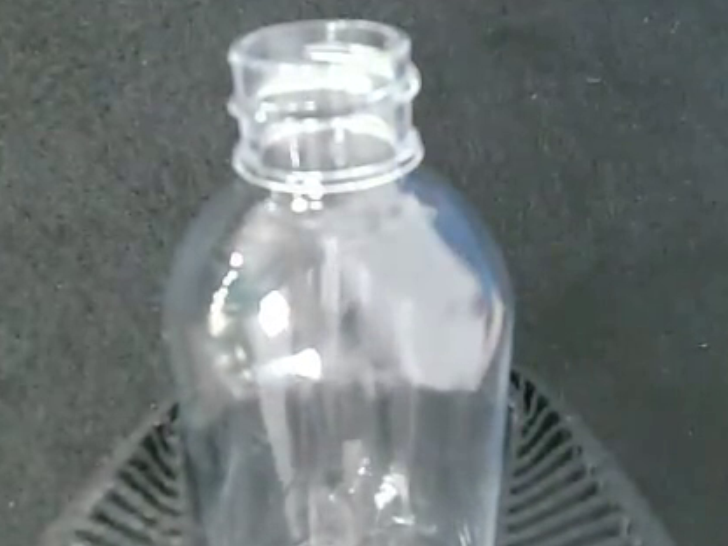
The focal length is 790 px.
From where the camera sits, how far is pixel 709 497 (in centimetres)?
17.8

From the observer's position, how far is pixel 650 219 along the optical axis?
18.5 cm

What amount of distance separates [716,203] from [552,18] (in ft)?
0.193

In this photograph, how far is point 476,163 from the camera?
186 millimetres

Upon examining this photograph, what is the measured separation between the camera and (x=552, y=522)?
94mm

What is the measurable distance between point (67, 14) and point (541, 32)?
0.111 m

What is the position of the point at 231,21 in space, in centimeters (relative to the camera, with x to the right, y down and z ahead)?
(-3.1, -5.9, 18.8)

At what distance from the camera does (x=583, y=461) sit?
4.03 inches

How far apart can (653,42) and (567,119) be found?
0.093 ft

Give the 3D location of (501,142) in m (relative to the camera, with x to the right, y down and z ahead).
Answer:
(0.032, -0.031, 0.187)

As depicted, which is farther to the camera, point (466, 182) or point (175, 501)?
point (466, 182)

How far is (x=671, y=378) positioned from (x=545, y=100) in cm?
7.1

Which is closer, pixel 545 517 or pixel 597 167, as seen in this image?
pixel 545 517

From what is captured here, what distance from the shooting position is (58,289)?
0.181 m

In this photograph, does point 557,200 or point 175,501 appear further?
point 557,200

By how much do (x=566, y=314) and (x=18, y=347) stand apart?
0.124 meters

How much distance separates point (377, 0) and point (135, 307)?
9.1 centimetres

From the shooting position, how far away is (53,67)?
0.186 m

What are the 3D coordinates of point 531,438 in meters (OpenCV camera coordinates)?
(0.023, 0.023, 0.108)

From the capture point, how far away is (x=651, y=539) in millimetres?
90

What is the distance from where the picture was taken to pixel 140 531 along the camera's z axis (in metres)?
0.095
